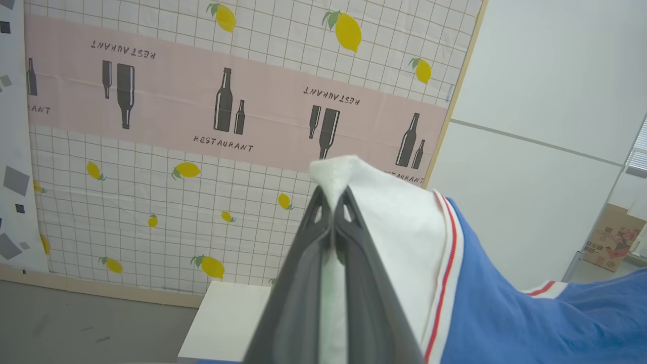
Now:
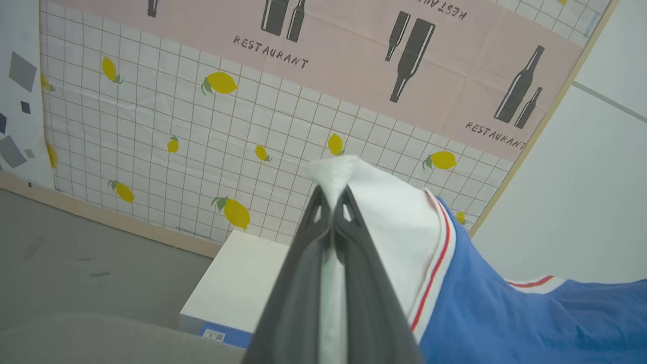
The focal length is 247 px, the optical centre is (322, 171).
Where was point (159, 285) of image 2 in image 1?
[155, 340]
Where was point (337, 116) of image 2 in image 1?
[281, 181]
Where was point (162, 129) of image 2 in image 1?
[142, 210]
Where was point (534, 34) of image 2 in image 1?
[409, 106]
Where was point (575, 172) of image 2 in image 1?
[479, 185]
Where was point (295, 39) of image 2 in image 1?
[240, 132]
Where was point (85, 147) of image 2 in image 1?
[75, 233]
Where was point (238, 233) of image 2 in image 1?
[216, 283]
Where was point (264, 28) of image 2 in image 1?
[215, 128]
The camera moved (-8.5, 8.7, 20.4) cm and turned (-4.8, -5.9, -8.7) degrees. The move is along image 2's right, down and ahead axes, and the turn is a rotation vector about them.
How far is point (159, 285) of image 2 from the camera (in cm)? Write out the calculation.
In image 1: (155, 340)
Lens distortion: too large to triangulate
Estimated depth ≈ 66.9 cm
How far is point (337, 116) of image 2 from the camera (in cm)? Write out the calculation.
In image 1: (281, 181)
Lens distortion: small
Without the rotation = (281, 181) rotated by (4.8, 5.9, 8.7) degrees = (307, 156)
Disparity in y = 156 - 116 = 40 px
Pixels from centre = 156 - 171 = -15 px
Depth = (focal length * move down - pixels from centre * move ahead) / disparity = (247 * 8.7 - (-15) * 20.4) / 40 = (2148.9 - (-306)) / 40 = 2454.9 / 40 = 61.4 cm
